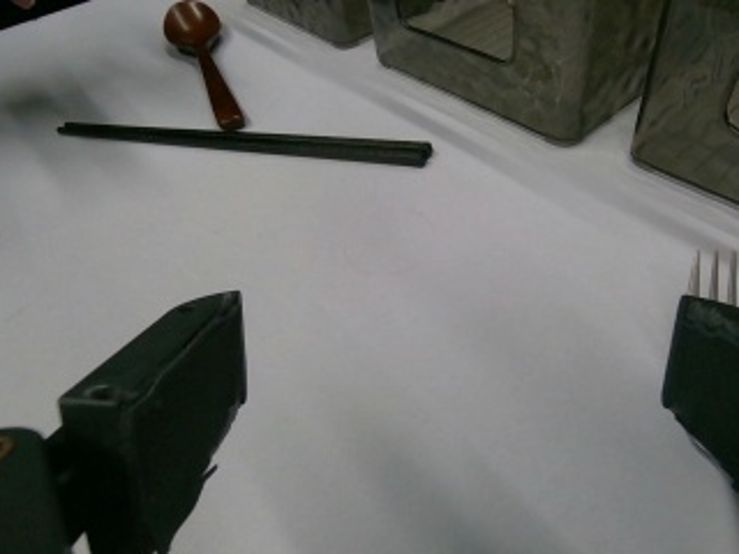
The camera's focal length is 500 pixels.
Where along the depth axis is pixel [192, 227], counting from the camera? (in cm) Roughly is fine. Roughly 24 centimetres.
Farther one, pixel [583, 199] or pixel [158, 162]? Pixel [158, 162] is deeper.
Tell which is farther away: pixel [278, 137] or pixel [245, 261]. Pixel [278, 137], it's more distant.
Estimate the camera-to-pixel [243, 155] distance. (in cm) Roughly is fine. The camera is 28 centimetres from pixel [243, 155].
